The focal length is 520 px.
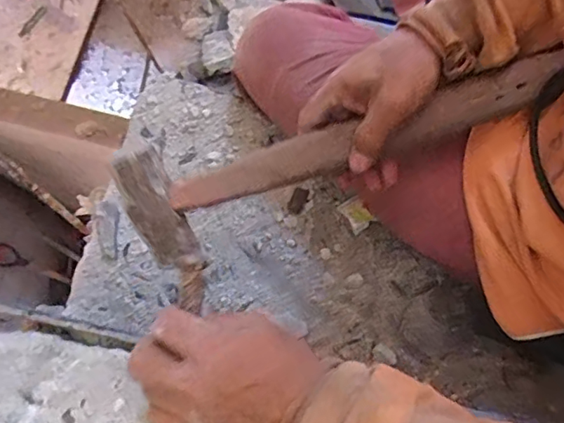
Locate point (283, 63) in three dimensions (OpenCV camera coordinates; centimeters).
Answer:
(0.2, -14.5, 51.7)

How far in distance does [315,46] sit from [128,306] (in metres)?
0.331

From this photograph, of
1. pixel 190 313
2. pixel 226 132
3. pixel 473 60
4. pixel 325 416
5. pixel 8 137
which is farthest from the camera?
pixel 8 137

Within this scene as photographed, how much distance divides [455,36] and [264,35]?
23.5 cm

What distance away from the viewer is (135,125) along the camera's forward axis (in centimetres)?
61.4

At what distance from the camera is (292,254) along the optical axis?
568mm

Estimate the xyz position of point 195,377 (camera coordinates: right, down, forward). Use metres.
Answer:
(-0.050, 0.097, 0.303)

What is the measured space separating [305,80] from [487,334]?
1.059 ft

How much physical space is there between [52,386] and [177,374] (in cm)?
13.6

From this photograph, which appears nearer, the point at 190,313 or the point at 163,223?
the point at 190,313

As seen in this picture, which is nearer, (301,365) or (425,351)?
(301,365)

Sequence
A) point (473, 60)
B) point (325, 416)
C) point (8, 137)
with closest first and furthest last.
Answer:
point (325, 416) → point (473, 60) → point (8, 137)

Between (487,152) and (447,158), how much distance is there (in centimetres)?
3.4

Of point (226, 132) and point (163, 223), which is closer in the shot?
point (163, 223)

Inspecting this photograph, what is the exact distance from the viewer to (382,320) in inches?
21.51

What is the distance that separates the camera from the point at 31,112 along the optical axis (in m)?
1.511

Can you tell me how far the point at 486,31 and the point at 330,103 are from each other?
0.401 feet

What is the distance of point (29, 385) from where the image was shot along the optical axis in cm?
38.6

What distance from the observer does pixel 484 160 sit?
1.392 feet

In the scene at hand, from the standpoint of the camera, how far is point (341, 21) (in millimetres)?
560

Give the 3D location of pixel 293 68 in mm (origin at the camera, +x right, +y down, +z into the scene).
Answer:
(12, -139, 512)

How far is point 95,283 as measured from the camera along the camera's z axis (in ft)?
1.867

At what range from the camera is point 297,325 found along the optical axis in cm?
54.5
